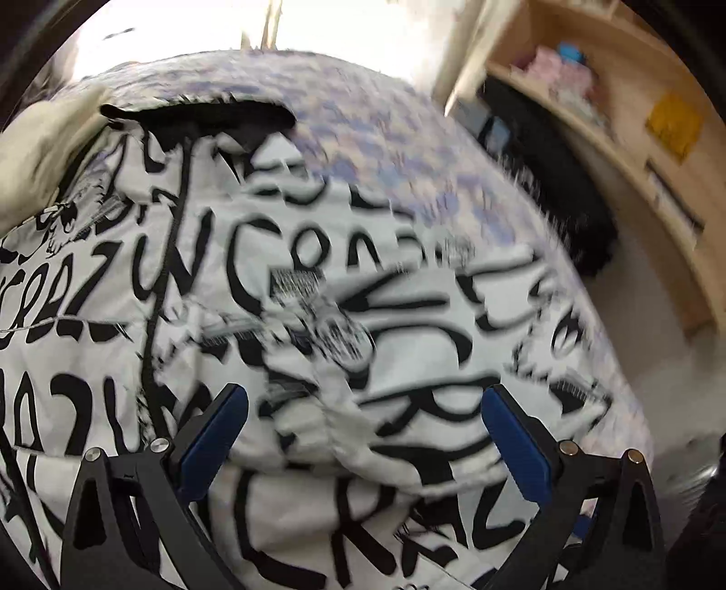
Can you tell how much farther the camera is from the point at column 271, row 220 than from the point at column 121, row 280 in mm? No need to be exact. 80mm
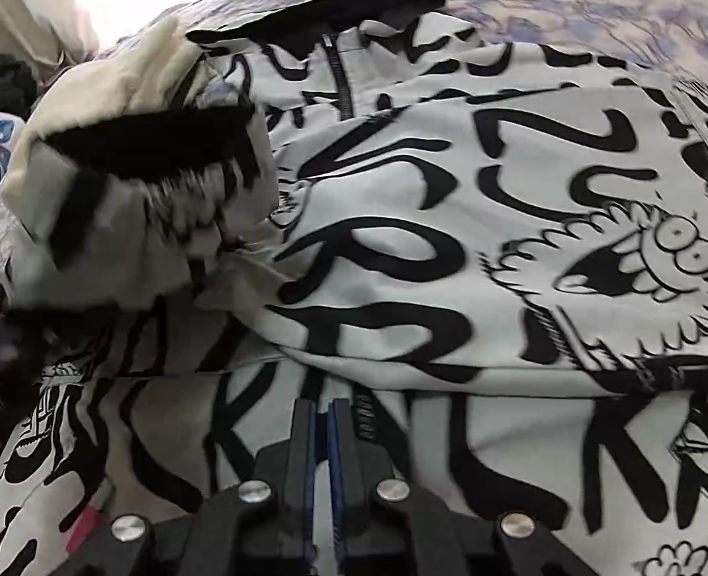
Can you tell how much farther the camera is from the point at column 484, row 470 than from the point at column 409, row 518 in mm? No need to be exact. 69mm
